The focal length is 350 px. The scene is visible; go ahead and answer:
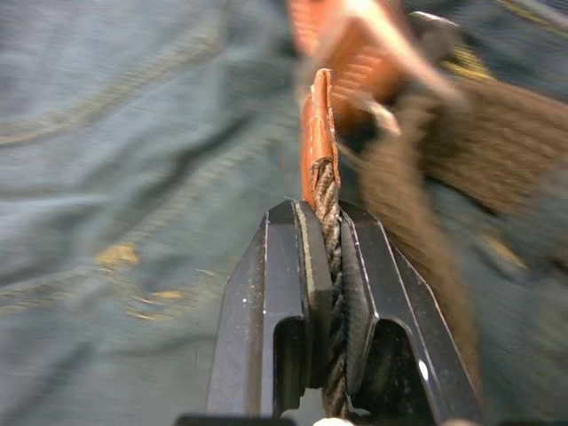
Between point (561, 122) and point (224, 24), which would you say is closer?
point (561, 122)

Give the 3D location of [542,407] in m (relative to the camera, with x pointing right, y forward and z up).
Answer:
(0.067, 0.089, -0.051)

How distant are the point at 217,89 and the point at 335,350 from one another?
0.379 ft

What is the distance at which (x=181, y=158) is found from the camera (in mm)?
142

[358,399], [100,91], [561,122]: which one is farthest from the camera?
[100,91]

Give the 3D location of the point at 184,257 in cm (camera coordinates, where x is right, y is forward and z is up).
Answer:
(-3.7, 13.2, -1.8)

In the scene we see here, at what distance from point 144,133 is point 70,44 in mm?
81

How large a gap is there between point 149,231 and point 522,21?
0.15 metres

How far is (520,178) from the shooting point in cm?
9.5

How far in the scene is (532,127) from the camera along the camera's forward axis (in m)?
0.09

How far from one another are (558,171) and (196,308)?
118 mm

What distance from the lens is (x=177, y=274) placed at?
13.1 centimetres

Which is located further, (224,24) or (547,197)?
(224,24)

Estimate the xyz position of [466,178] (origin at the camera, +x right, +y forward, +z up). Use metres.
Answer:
(0.055, 0.103, 0.009)

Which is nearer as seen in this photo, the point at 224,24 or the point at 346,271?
the point at 346,271

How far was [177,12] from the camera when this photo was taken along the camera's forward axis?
16.4 centimetres

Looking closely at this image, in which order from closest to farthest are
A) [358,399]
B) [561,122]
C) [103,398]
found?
[358,399]
[561,122]
[103,398]

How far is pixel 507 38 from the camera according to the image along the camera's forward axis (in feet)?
0.35

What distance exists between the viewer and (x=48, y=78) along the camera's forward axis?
18.0 cm

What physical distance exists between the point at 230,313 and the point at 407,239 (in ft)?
0.14

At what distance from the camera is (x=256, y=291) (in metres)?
0.06

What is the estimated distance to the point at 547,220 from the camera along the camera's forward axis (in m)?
0.09

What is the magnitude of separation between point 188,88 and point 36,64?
98 mm
